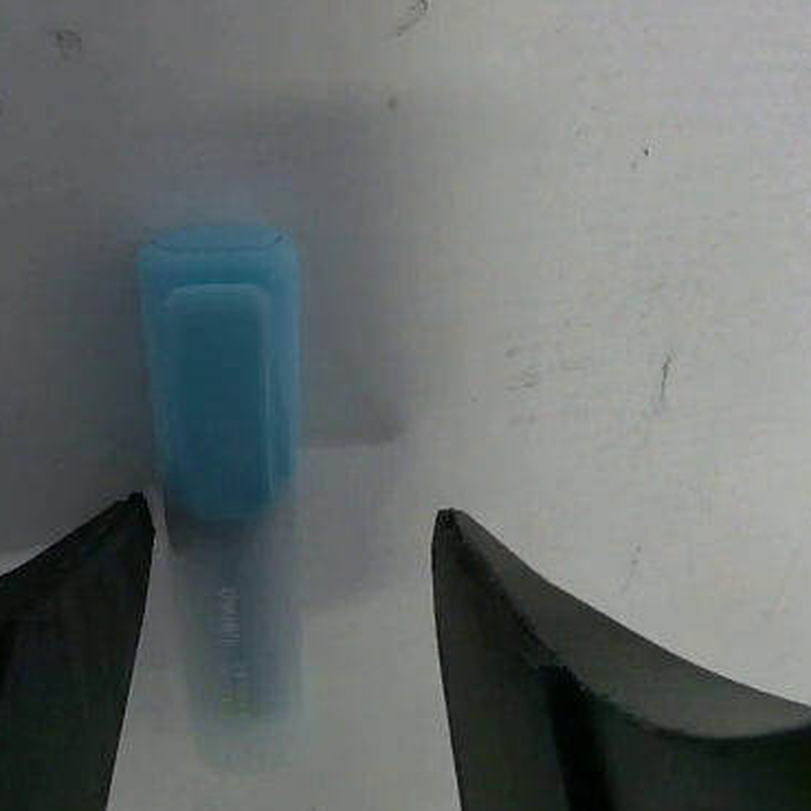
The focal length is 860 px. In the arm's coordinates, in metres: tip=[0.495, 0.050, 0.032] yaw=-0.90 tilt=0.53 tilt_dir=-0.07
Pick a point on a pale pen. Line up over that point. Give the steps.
Pale pen: at (234, 651)
Where the gripper would land: (277, 506)
Offset right in the picture ≈ -0.007 m
Offset up in the picture ≈ -0.039 m
Picture right, in the arm's axes = (cos(yaw), sin(yaw)) = (cos(-0.90), sin(-0.90)) = (0.622, -0.783)
Picture up, in the arm's axes = (-sin(yaw), cos(yaw)) = (0.783, 0.622)
Move = offset right × picture right + offset up × picture up = -0.007 × (0.622, -0.783) + (-0.039) × (0.783, 0.622) = (-0.035, -0.019) m
New position = tip + move = (0.495, 0.050) + (-0.035, -0.019) = (0.460, 0.031) m
Distance to move = √((-0.035)² + (-0.019)²) = 0.040 m
Lined up before the move (within 0.02 m)? 0.040 ≥ 0.02, so no
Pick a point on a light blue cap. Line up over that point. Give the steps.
Light blue cap: at (216, 394)
Where the gripper would land: (277, 506)
Offset right in the picture ≈ -0.011 m
Offset up in the picture ≈ 0.027 m
Picture right, in the arm's axes = (cos(yaw), sin(yaw)) = (cos(-0.90), sin(-0.90)) = (0.622, -0.783)
Picture up, in the arm's axes = (-sin(yaw), cos(yaw)) = (0.783, 0.622)
Move = offset right × picture right + offset up × picture up = -0.011 × (0.622, -0.783) + 0.027 × (0.783, 0.622) = (0.014, 0.025) m
New position = tip + move = (0.495, 0.050) + (0.014, 0.025) = (0.509, 0.075) m
Distance to move = √(0.014² + 0.025²) = 0.029 m
Lined up before the move (within 0.02 m)? 0.029 ≥ 0.02, so no
